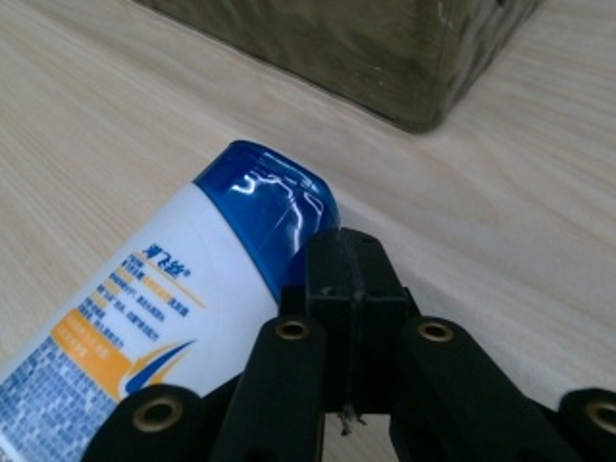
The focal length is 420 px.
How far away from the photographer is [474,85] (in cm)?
16.6

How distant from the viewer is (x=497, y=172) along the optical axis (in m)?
0.145

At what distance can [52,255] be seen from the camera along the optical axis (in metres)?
0.147

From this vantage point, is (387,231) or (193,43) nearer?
(387,231)

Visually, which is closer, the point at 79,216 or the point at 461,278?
the point at 461,278

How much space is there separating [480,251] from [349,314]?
75 mm

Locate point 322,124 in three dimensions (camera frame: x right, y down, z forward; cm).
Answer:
(0.6, -4.2, 16.4)

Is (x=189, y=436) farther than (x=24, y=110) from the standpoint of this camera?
No

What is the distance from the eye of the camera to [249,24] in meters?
0.171

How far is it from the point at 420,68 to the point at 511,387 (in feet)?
0.348

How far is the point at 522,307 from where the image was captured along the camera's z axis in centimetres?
12.2

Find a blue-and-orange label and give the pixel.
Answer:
(131, 326)

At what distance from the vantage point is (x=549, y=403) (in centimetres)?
11.0

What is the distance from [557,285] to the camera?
0.124 m

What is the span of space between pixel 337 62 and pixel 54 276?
12.6 centimetres

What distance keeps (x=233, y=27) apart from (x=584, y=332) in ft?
0.560

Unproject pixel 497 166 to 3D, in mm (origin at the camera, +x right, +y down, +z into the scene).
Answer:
(66, -22, 147)

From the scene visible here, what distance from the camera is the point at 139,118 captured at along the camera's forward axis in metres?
0.176
